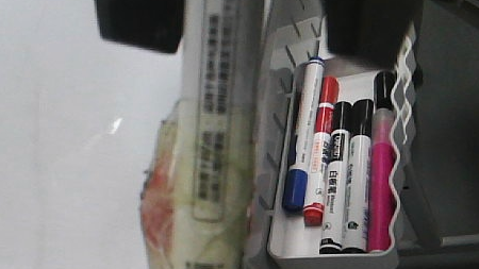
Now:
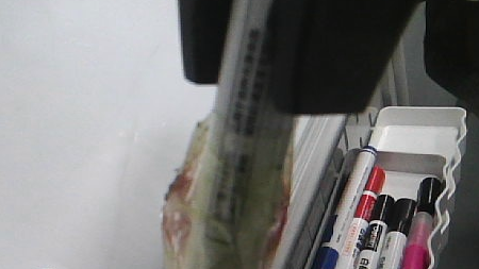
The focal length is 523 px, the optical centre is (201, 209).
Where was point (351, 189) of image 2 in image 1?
[306, 105]
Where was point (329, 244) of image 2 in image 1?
[295, 165]
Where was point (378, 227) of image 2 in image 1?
[340, 135]
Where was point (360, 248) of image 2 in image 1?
[326, 161]
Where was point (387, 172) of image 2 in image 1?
[340, 78]
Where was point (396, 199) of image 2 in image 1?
[353, 103]
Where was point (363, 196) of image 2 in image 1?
[319, 109]
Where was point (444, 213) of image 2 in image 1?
[403, 104]
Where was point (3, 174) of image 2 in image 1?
out of view
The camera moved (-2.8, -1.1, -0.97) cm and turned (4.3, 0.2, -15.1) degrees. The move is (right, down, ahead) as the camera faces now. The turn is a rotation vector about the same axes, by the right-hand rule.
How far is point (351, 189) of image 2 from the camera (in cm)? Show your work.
Same point in image 1: (306, 105)
Lens distortion: small
With the camera's turn undone = (306, 105) rotated by (-4.3, -0.2, 15.1) degrees = (321, 175)
Shift in x = 321 - 351 = -30 px
Pixels from centre = 321 - 201 = 120 px
Depth = (focal length * move right - pixels from centre * move ahead) / shift = (523 * (-2.8) - 120 * (-0.97)) / (-30) = (-1464.4 - (-116.4)) / (-30) = -1348 / (-30) = 44.9 cm
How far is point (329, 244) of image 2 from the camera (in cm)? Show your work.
Same point in image 1: (295, 165)
Lens distortion: small
With the camera's turn undone = (295, 165) rotated by (-4.3, -0.2, 15.1) degrees = (296, 230)
Shift in x = 296 - 329 = -33 px
Pixels from centre = 296 - 201 = 95 px
Depth = (focal length * move right - pixels from centre * move ahead) / shift = (523 * (-2.8) - 95 * (-0.97)) / (-33) = (-1464.4 - (-92.15)) / (-33) = -1372.25 / (-33) = 41.6 cm
